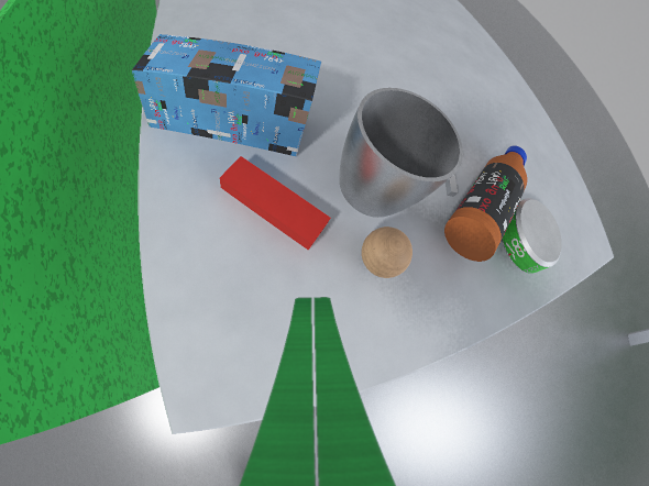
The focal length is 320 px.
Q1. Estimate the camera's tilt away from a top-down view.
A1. 24 deg

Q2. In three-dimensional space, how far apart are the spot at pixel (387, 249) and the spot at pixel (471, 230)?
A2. 9.2 cm

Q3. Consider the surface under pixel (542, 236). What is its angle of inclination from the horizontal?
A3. 0 deg

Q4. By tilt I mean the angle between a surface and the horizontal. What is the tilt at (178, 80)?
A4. 89 deg

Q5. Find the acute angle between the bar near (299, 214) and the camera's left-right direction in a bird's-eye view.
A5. 32 deg

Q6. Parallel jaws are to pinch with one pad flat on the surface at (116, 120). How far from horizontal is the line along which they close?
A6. 0 deg

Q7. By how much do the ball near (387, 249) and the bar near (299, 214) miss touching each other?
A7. 3.3 cm

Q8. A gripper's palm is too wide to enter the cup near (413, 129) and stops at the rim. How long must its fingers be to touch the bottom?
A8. 8.3 cm

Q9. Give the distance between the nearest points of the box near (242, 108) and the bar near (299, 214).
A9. 2.4 cm

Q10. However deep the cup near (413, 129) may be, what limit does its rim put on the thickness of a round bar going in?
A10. 8.5 cm

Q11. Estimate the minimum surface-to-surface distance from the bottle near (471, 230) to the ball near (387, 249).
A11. 5.3 cm

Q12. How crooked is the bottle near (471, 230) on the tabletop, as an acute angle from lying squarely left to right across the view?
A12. 47 deg

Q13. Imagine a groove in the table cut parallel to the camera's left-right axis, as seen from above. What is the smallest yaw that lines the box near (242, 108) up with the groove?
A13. 8 deg

